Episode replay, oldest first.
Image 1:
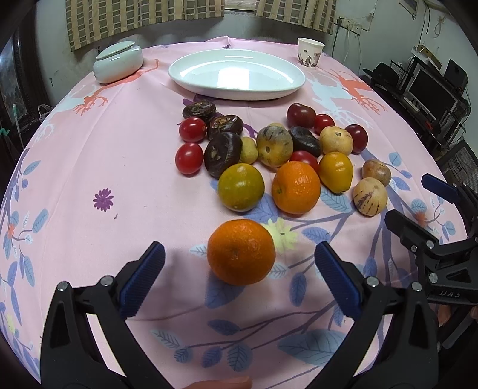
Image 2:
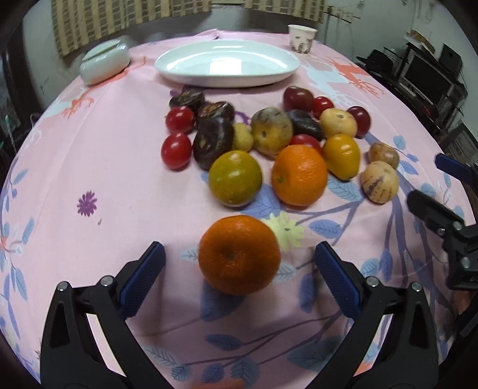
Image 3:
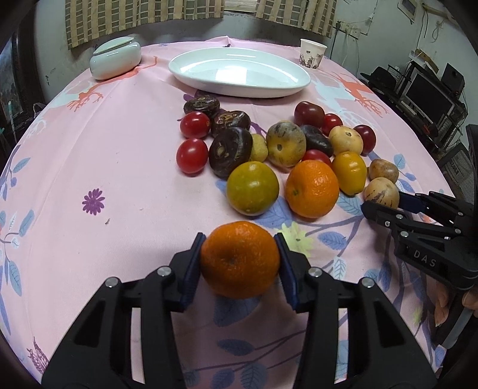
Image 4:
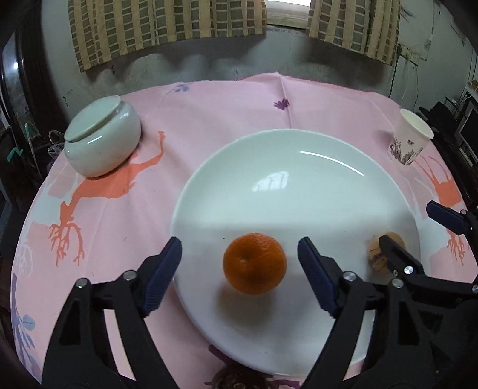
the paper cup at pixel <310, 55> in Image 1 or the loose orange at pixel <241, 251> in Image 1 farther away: The paper cup.
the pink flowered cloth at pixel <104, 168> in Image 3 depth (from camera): 150 mm.
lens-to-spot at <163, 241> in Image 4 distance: 163 mm.
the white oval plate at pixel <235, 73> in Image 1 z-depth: 317 mm.
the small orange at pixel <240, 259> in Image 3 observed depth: 86 mm.
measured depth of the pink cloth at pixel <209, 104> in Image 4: 297 mm.
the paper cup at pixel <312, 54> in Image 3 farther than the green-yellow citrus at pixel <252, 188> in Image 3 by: 221 mm.
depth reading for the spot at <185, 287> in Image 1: 120 mm.
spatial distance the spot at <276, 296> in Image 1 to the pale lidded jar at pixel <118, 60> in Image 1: 508 mm.
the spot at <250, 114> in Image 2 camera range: 201 mm.
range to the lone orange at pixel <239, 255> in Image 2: 85 mm.
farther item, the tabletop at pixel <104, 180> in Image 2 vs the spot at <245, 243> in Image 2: The tabletop at pixel <104, 180> in Image 2.
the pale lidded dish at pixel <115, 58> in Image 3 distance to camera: 257 mm.
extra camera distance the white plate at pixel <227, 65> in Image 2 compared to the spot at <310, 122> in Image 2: 121 mm.
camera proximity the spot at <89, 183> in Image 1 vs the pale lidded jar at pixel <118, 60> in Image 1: The spot at <89, 183> in Image 1.
